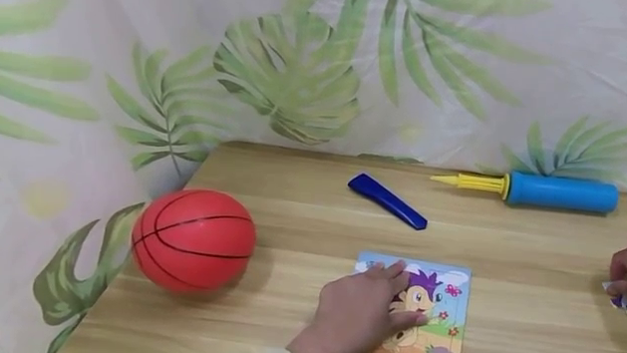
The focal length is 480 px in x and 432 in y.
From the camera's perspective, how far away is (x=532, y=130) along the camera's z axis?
0.641 m

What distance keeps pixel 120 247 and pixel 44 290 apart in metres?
0.101

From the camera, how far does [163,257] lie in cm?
56.1

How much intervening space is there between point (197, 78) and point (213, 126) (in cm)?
10.1

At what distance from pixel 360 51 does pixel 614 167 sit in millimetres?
422

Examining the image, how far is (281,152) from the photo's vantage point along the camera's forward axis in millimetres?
813

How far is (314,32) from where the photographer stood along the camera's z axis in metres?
0.592

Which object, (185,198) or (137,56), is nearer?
(185,198)

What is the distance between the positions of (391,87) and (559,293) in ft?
1.226

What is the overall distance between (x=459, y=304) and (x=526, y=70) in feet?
1.113

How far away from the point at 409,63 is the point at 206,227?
12.80 inches

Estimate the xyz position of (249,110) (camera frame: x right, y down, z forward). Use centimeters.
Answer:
(-9.4, -11.4, 79.6)

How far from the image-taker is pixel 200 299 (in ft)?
2.041

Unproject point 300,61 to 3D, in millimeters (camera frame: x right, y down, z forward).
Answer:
(-14, -159, 625)

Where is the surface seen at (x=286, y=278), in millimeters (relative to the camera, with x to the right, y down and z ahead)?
(-31, 141, 624)

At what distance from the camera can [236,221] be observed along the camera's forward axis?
0.593m

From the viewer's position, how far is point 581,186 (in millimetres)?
636

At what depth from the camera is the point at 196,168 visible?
0.824 metres

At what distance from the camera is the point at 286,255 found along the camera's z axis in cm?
65.4
